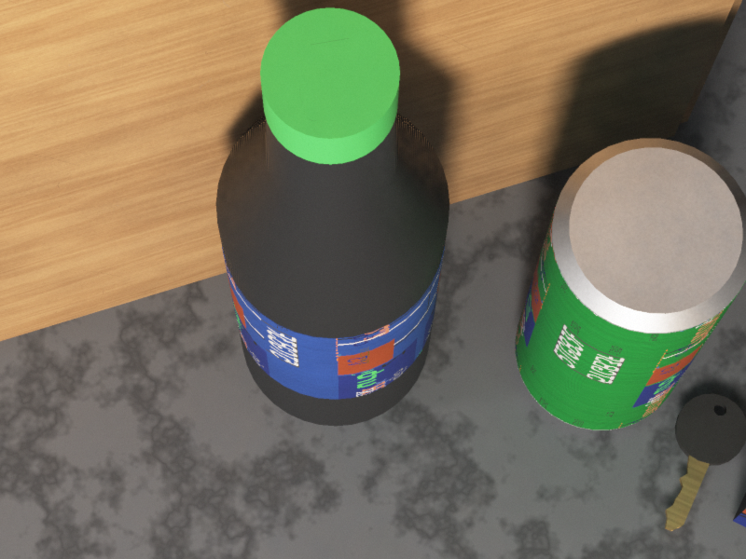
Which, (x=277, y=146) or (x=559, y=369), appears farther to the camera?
(x=559, y=369)

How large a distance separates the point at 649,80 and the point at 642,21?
53 millimetres

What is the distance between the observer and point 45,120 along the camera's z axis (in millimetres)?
513

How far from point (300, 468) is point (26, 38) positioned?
237 millimetres

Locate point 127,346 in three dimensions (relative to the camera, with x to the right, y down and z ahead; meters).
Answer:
(-0.078, 0.021, 0.677)

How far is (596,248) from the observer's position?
548mm

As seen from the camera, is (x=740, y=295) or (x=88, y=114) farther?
(x=740, y=295)

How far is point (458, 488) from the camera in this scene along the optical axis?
666 mm

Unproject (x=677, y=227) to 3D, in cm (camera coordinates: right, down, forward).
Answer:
(7.9, -1.3, 54.9)

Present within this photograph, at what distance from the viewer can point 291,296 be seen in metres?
0.534

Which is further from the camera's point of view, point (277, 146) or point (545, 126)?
point (545, 126)

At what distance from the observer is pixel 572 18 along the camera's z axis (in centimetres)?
56.2

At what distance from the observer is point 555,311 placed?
1.898ft

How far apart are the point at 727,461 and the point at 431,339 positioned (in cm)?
10.1

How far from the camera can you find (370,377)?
613mm

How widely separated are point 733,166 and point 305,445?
167 millimetres

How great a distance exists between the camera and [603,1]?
55.7 centimetres
